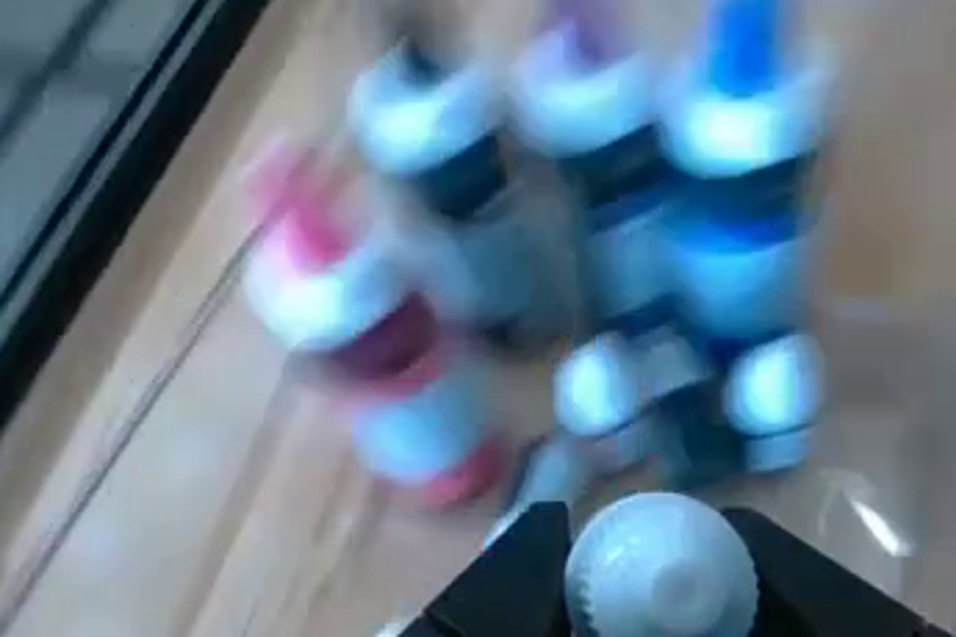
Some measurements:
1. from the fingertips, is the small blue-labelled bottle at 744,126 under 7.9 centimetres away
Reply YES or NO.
NO
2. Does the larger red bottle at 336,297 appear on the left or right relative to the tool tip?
left
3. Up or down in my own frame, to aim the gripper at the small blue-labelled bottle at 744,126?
up
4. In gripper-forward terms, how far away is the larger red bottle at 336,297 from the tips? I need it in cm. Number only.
8.6
